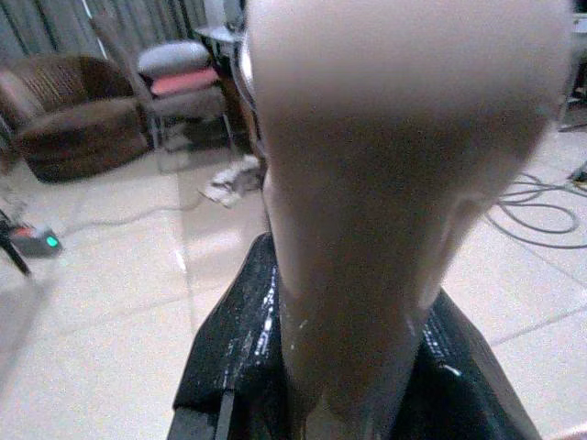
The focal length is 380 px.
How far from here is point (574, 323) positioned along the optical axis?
35.35 inches

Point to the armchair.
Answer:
[69,114]

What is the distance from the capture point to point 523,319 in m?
0.92

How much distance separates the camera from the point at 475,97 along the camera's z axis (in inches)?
2.17

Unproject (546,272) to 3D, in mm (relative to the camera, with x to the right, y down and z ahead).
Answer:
(703, 145, 1030)

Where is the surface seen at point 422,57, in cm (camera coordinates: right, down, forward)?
(1.9, -2.4, 5.4)

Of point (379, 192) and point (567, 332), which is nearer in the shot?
point (379, 192)

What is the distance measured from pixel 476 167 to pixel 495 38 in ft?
0.06

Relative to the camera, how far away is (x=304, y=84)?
5.6 cm

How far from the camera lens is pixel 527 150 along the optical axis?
0.206 feet

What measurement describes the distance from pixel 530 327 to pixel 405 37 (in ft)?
3.47

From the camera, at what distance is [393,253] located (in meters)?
0.06

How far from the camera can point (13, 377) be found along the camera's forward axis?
3.171 ft

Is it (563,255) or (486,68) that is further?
(563,255)

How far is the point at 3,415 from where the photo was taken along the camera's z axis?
881 millimetres

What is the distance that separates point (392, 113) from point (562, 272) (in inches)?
48.09

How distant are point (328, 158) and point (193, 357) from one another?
0.132ft
